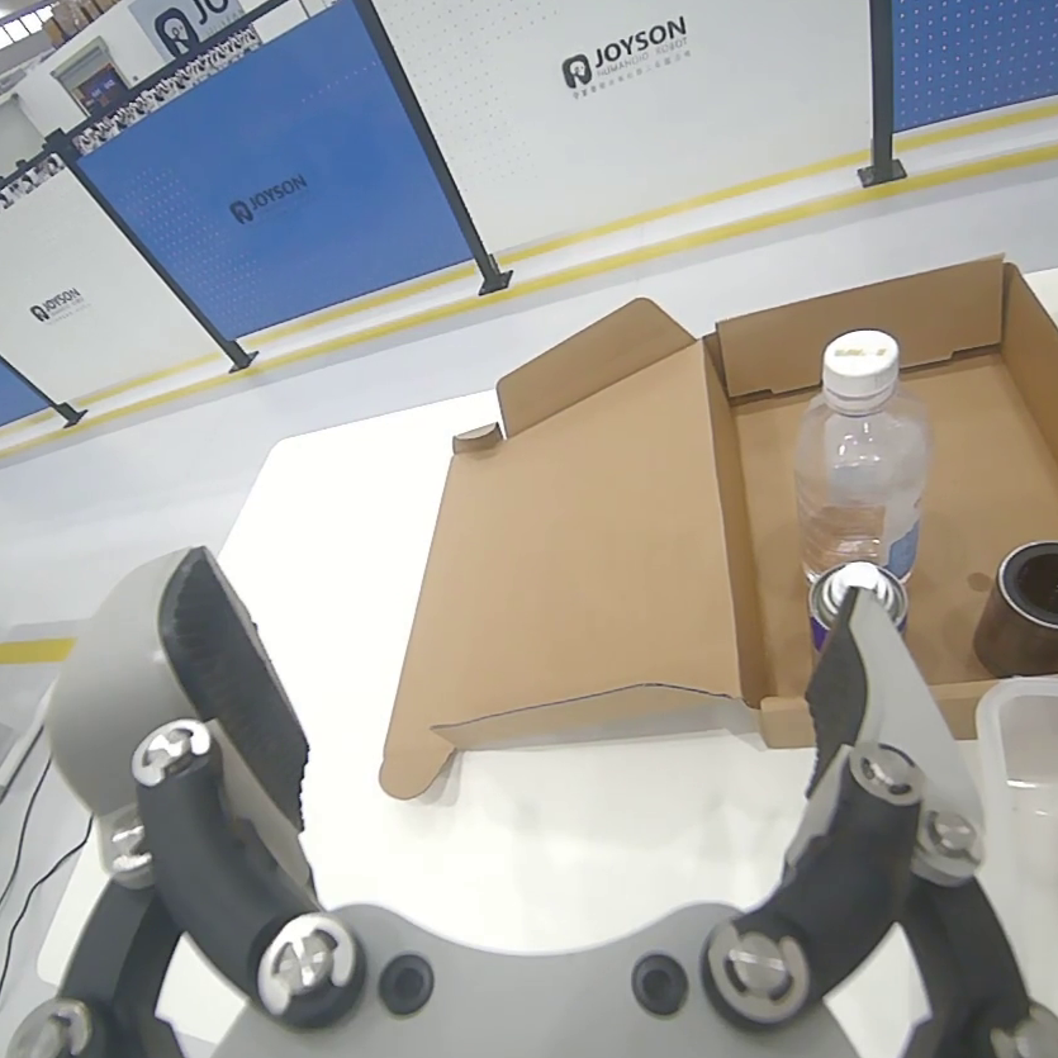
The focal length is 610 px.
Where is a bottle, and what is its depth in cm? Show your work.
Position in the image: (863, 452)
Endpoints: (796, 454), (930, 454)
Apparent span = 930 - 796 = 134 px
True span ≈ 6.1 cm
Depth = focal length · true span / apparent span = 610 · 6.1 / 134 = 27.8 cm
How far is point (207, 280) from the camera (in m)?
2.849
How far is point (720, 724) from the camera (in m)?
0.377
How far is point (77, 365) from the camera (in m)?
3.446
